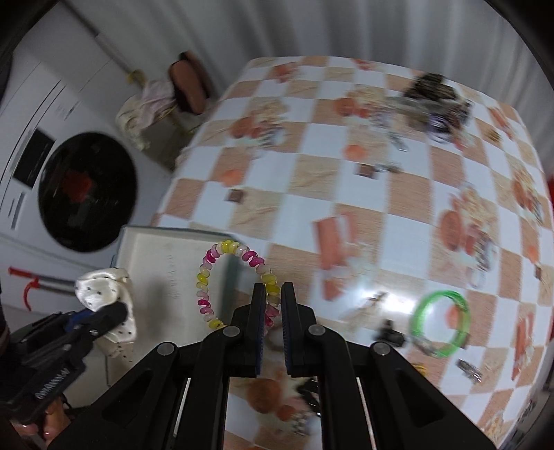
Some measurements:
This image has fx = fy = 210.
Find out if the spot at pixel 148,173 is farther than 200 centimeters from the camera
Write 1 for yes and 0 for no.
0
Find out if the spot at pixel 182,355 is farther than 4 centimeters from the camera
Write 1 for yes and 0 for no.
1
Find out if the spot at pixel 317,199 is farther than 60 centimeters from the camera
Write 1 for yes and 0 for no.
0
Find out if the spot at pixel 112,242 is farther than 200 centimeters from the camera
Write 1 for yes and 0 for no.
0
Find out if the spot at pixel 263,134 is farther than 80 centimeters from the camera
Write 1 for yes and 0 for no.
0
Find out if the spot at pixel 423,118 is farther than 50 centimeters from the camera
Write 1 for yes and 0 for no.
0
